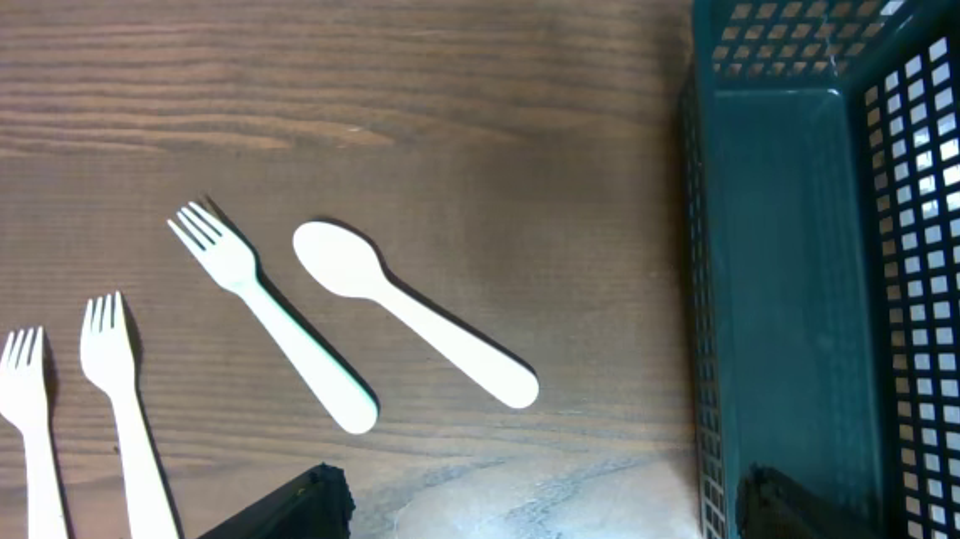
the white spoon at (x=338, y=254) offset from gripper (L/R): left by 11.3 centimetres
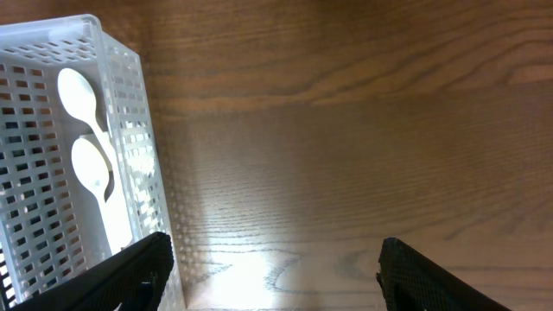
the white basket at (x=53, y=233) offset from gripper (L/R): left by 23.4 centimetres
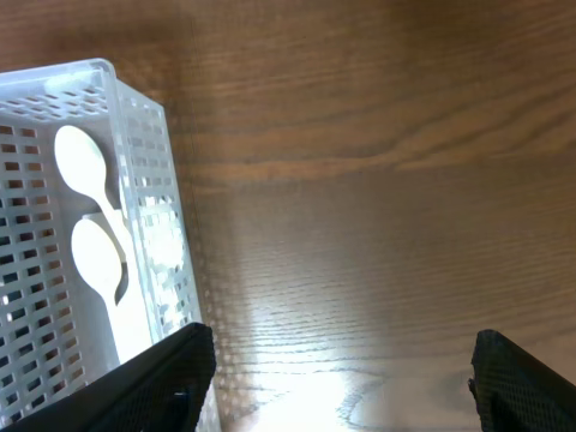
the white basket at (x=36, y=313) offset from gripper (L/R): left by 23.3 centimetres
